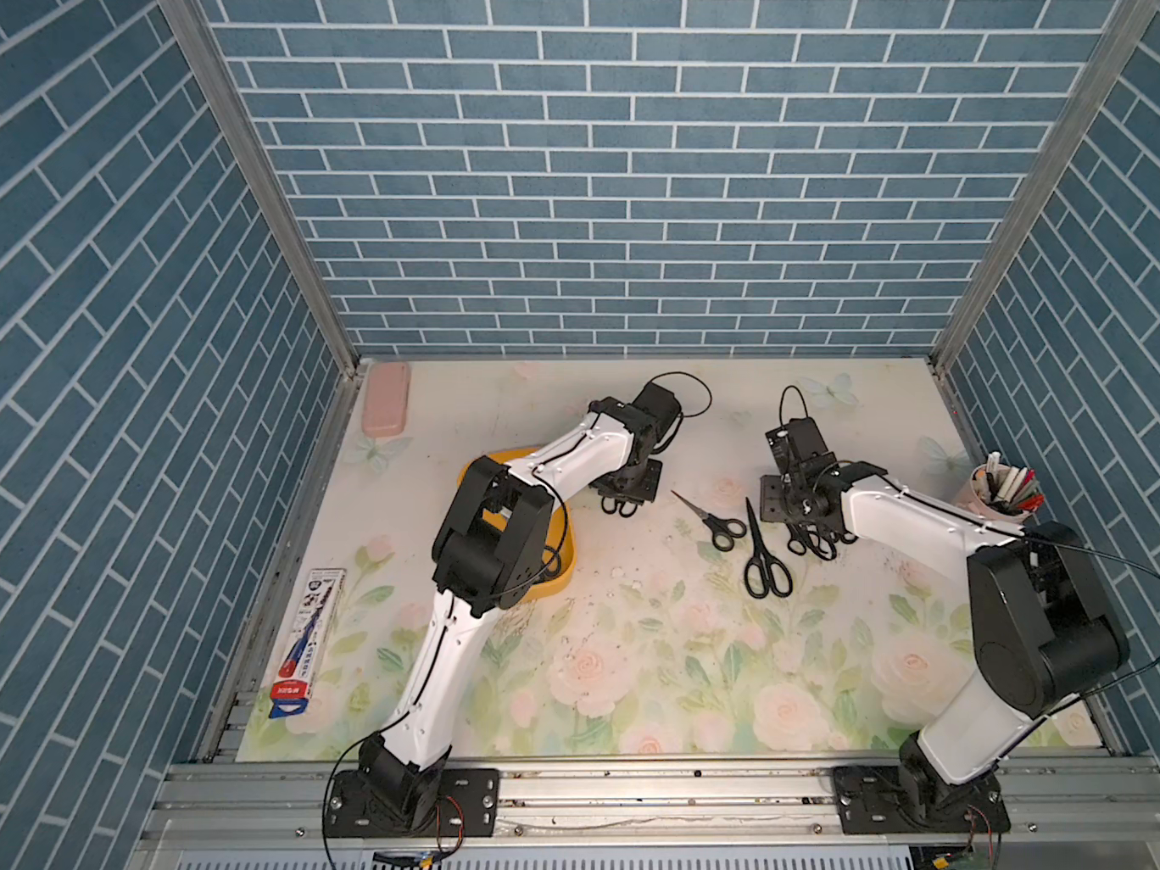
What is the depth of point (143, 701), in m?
0.73
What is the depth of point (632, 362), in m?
1.25
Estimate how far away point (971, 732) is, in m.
0.58
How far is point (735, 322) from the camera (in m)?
1.21
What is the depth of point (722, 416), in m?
1.16
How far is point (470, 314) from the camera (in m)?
1.19
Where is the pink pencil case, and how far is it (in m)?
(385, 400), 1.136 m
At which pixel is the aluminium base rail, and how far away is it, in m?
(760, 838), 0.732 m
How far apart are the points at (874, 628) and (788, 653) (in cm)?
13.4
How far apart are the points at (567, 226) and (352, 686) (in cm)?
75.9
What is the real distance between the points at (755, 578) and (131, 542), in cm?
80.2
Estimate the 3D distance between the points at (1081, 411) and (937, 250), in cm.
35.6
